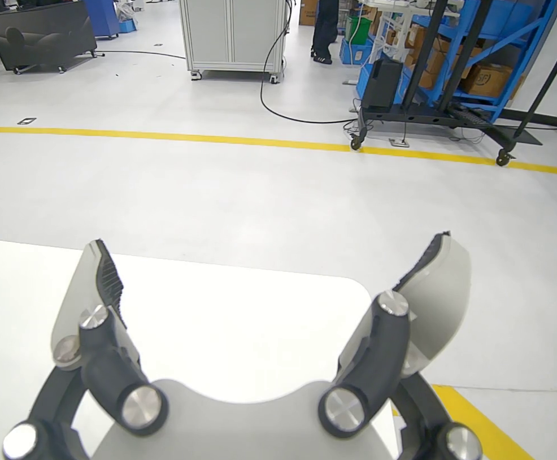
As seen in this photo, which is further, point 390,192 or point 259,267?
point 390,192

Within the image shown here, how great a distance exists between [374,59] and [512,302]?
224.8 cm

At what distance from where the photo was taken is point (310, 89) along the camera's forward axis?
8.553 feet

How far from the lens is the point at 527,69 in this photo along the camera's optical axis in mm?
2046

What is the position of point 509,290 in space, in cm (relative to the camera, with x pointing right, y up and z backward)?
(94.0, -24.5, -110.8)

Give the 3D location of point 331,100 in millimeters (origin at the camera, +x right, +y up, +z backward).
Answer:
(480, 1177, -2420)

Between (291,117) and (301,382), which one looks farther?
(291,117)

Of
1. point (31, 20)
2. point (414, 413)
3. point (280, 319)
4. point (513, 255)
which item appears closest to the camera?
point (414, 413)

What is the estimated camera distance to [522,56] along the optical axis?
76.75 inches

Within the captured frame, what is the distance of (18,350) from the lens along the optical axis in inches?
10.86

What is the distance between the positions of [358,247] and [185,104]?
1860 mm

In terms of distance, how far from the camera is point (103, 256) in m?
0.10

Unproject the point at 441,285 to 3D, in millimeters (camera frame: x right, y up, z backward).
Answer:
(47, -16, -81)

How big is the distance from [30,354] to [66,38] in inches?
97.19

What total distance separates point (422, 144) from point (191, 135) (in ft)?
5.32

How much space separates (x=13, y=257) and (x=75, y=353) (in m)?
0.44

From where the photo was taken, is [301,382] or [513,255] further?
[513,255]

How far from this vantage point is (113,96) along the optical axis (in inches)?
86.99

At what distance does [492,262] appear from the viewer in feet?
3.95

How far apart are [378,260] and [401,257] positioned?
108mm

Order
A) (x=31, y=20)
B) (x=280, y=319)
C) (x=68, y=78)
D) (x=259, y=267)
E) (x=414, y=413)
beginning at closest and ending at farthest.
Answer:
(x=414, y=413) < (x=280, y=319) < (x=259, y=267) < (x=31, y=20) < (x=68, y=78)

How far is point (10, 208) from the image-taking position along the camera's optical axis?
1.22 meters

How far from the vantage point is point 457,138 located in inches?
79.68
